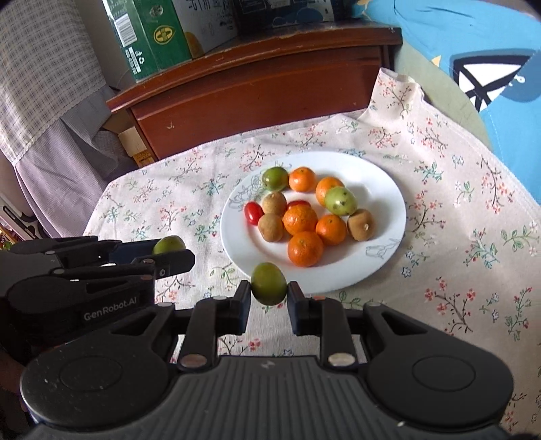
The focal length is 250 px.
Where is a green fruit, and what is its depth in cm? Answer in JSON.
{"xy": [269, 284], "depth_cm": 13.8}
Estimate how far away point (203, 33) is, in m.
0.32
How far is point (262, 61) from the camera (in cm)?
31.6
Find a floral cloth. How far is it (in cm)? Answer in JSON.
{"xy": [463, 271], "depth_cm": 18.6}
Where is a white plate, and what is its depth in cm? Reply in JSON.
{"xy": [346, 263], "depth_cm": 22.0}
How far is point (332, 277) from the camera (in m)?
0.21
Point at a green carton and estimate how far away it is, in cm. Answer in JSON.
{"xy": [147, 28], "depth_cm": 25.2}
